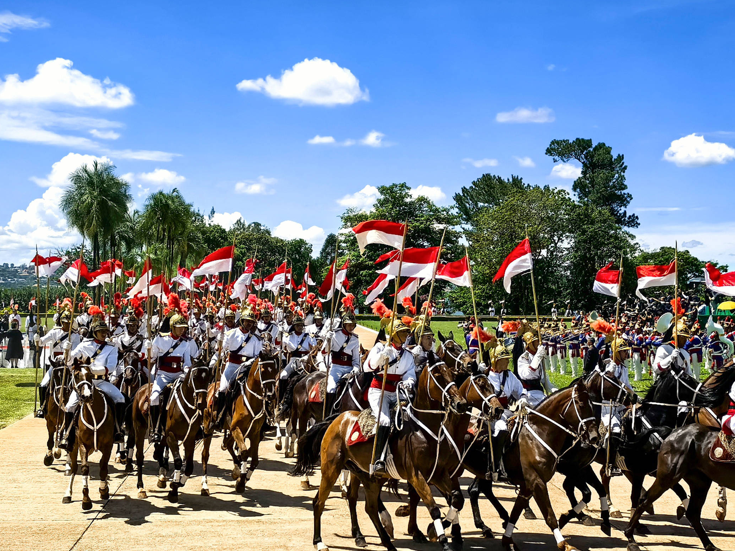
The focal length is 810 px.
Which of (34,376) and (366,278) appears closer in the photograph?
(34,376)

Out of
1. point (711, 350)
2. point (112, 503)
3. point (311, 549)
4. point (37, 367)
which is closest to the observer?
point (311, 549)

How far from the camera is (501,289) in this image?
230 feet

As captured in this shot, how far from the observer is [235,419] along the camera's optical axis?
46.2ft

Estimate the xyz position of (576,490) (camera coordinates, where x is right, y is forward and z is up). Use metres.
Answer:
(3.81, 14.77, -3.93)

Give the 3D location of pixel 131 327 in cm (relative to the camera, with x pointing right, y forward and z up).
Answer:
(-480, 1670, -106)

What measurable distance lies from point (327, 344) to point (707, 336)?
2271cm

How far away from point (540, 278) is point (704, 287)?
1654 cm

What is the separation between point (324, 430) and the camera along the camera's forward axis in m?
11.8

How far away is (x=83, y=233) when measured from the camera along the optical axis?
5738 centimetres

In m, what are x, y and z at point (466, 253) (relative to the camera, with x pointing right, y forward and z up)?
(1.54, 12.67, 0.35)

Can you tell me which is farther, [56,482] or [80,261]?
[80,261]

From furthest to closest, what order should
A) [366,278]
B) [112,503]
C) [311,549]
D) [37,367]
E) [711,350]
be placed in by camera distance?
[366,278], [711,350], [37,367], [112,503], [311,549]

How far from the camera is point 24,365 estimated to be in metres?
38.9

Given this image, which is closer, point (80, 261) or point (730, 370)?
point (730, 370)

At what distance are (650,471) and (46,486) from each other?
32.5 feet

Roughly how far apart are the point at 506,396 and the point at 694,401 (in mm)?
2820

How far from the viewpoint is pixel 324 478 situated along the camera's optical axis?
34.8ft

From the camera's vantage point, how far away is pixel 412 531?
10816mm

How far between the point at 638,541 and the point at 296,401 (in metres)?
6.80

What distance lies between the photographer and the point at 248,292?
26035 millimetres

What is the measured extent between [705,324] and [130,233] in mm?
46882

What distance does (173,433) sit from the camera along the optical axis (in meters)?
13.7
